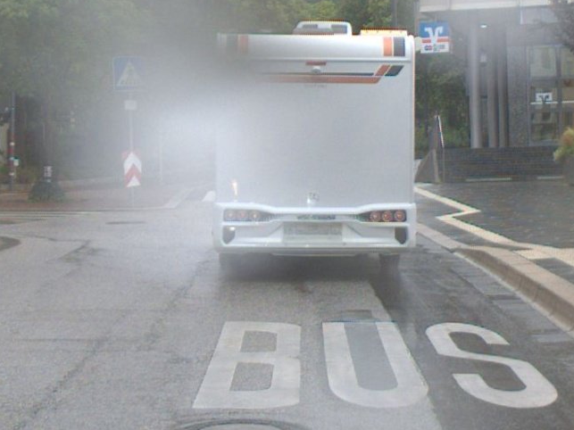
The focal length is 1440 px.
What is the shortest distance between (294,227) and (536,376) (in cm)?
615

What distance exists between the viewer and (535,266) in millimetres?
15704

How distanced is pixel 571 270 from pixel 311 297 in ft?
9.17

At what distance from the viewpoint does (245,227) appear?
15539mm

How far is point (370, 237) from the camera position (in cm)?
1564

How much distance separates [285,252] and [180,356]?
5.14m

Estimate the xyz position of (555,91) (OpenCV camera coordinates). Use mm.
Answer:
(8742, -3817, 46426)

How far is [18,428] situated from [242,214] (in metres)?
7.48

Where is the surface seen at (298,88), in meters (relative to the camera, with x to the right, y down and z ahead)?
(0.13, -1.30, 15.61)

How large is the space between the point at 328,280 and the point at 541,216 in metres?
10.6

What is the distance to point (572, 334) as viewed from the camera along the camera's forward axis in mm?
11788

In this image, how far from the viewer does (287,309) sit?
13.3 meters

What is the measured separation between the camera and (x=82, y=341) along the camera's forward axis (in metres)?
11.4

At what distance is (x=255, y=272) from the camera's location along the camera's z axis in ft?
51.3

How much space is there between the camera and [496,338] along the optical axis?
11.4 meters

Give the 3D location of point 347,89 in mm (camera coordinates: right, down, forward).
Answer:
(657, -1303, 15606)

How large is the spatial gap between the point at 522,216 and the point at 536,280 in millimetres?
11391

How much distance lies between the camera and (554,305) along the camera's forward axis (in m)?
13.2
